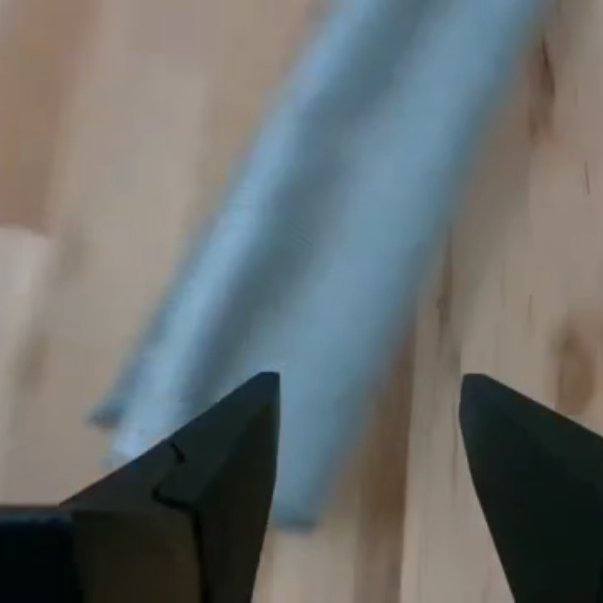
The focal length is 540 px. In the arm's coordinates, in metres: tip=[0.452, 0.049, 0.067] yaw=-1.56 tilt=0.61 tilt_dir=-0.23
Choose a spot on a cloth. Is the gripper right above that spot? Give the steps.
Cloth: at (310, 252)
Spot straight below the gripper: (323, 415)
Gap right in the picture ≈ -0.005 m
Gap up in the picture ≈ 0.057 m
Picture right, in the arm's axes = (cos(yaw), sin(yaw)) = (cos(-1.56), sin(-1.56)) = (0.011, -1.000)
Picture up, in the arm's axes = (-sin(yaw), cos(yaw)) = (1.000, 0.011)
Move = gap right × picture right + gap up × picture up = -0.005 × (0.011, -1.000) + 0.057 × (1.000, 0.011) = (0.057, 0.006) m
New position = tip + move = (0.452, 0.049) + (0.057, 0.006) = (0.509, 0.055) m
Distance to move = √(0.057² + 0.006²) = 0.057 m
Lined up (within 0.02 m)? 0.057 ≥ 0.02, so no
